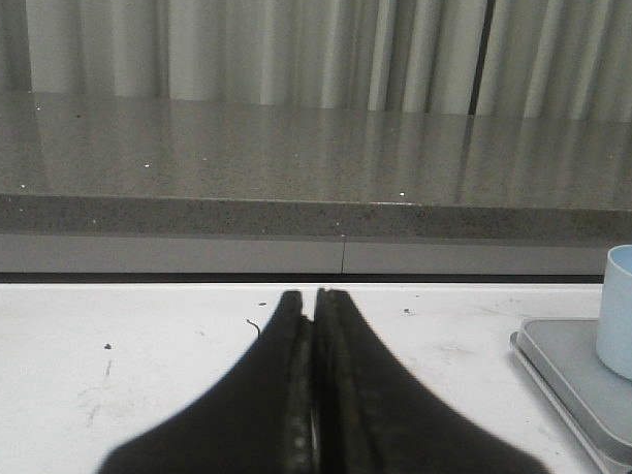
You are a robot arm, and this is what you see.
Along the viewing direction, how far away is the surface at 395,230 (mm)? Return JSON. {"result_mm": 546}
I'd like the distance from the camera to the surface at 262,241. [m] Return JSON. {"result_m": 0.537}
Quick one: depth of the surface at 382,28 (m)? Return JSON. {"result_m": 0.985}
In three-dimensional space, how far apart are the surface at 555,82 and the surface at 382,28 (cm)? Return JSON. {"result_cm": 44.1}
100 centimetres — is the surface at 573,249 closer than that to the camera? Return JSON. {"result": true}
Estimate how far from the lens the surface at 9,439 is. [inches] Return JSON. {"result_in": 13.3}
